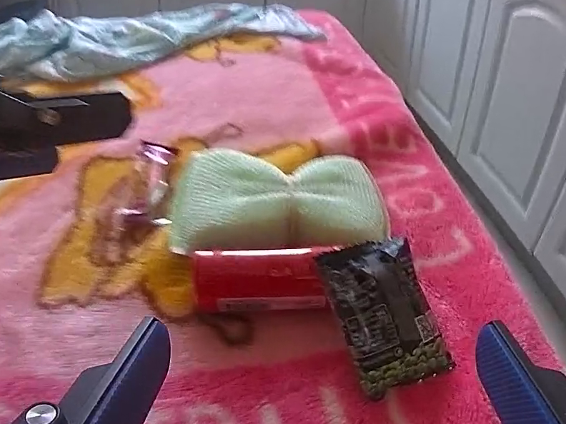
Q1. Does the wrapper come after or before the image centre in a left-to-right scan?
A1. before

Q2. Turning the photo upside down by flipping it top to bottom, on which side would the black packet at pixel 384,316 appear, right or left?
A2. right

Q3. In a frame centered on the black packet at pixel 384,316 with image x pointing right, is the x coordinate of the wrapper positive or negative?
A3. negative

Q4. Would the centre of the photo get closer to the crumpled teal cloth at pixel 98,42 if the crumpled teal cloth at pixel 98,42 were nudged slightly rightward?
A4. yes

